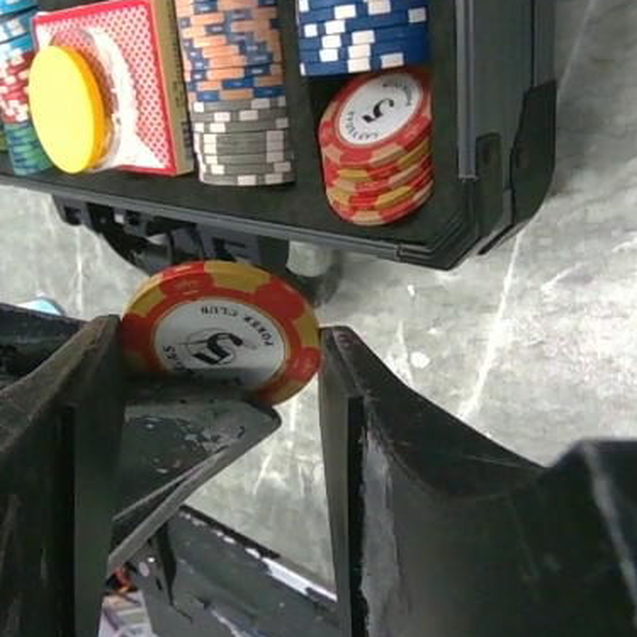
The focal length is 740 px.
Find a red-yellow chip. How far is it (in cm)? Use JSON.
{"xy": [221, 325], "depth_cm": 14.2}
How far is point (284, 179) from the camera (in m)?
0.24
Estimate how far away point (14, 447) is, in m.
0.08
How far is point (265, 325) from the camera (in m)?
0.14
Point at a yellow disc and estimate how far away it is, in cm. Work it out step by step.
Location: (67, 104)
Endpoints: (57, 46), (77, 172)
Size in pixels = √((77 − 57)² + (172 − 46)²) = 128 px
True size ≈ 4.9 cm
Depth = focal length × true size ÷ size in pixels = 740 × 4.9 ÷ 128 = 28.3 cm
